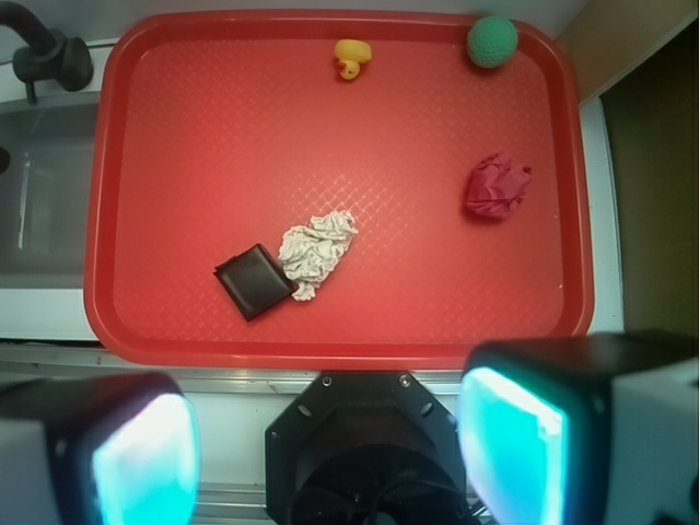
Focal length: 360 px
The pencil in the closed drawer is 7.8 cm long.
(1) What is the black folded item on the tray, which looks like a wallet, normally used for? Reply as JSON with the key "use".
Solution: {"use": "carrying cash and cards"}
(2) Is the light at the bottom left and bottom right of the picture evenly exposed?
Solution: No, there are bright, overexposed cyan-white glows at both bottom corners.
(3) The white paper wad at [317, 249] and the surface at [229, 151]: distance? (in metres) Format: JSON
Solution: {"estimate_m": 0.115}
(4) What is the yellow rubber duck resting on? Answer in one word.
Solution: Tray
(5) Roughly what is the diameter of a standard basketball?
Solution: About 24 cm
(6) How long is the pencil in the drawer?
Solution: The pencil in the drawer is 7.8 cm long.
